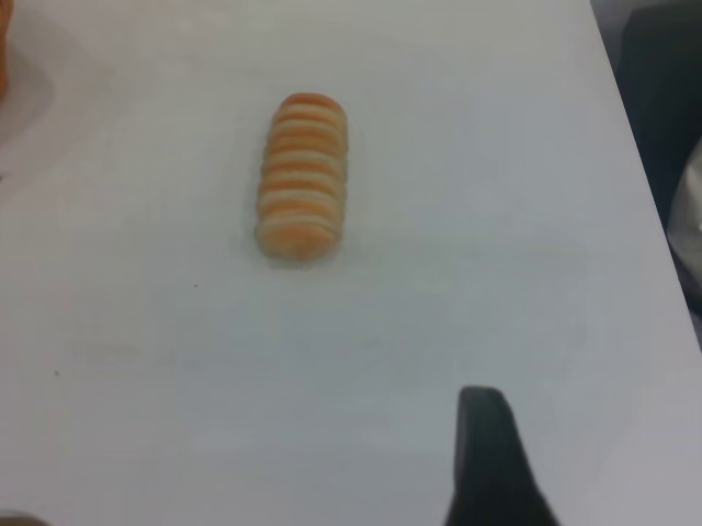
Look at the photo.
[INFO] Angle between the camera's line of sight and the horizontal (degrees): 58 deg
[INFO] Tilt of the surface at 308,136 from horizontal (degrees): 2 deg
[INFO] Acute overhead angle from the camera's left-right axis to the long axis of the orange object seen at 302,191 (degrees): 86 deg
